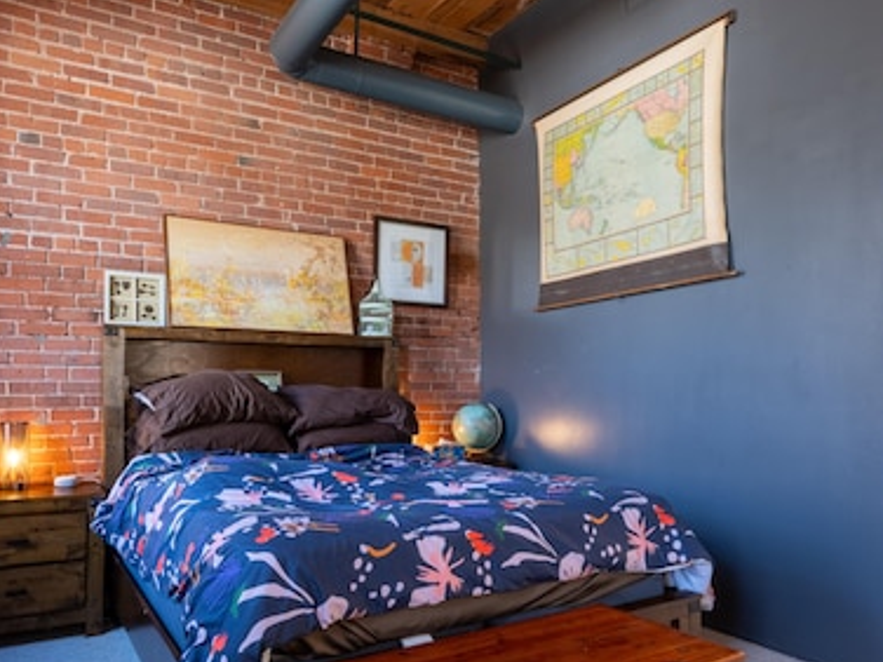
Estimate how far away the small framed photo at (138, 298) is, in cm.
356.8
